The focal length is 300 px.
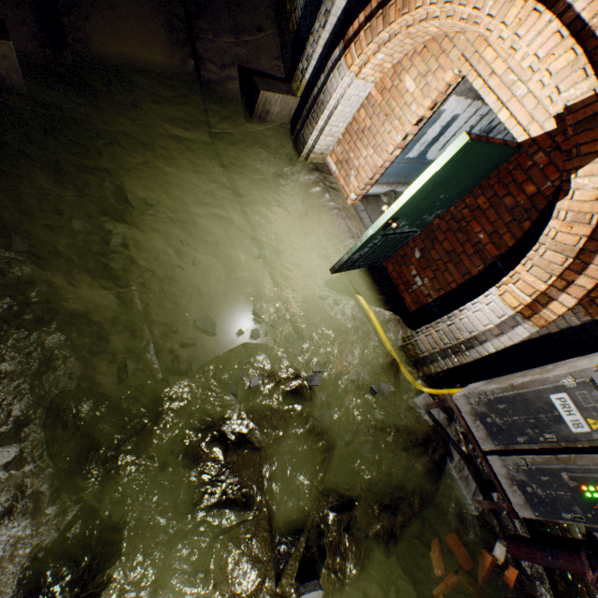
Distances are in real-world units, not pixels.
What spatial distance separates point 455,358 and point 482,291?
33.0 inches

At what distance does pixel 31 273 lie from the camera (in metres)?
2.71

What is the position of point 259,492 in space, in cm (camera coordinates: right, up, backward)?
(-33, -161, -249)

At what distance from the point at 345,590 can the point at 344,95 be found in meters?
5.38

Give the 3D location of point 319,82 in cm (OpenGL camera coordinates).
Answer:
(28, 306, -423)

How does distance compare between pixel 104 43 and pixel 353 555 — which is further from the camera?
pixel 104 43

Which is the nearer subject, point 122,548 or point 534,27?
point 122,548

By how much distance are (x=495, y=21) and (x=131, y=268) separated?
4026 millimetres

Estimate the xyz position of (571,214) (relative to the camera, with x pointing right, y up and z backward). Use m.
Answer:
(2.11, 0.66, -2.32)

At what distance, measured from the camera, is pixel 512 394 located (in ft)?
9.01

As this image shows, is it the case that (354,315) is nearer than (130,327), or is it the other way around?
(130,327)

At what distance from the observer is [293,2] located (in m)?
4.72

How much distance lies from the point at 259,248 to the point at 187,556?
3.35 metres

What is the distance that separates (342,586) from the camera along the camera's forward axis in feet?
8.34

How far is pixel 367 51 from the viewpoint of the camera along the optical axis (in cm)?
350

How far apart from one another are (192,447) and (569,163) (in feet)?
12.4

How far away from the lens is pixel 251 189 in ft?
14.9

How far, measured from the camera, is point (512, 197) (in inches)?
119

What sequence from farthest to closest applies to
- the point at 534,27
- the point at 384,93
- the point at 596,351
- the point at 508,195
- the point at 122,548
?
the point at 384,93, the point at 508,195, the point at 596,351, the point at 534,27, the point at 122,548

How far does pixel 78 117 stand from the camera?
379cm

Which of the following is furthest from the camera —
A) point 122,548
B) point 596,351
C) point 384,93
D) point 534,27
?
point 384,93

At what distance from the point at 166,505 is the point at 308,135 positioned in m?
4.82

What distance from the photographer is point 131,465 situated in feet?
7.67
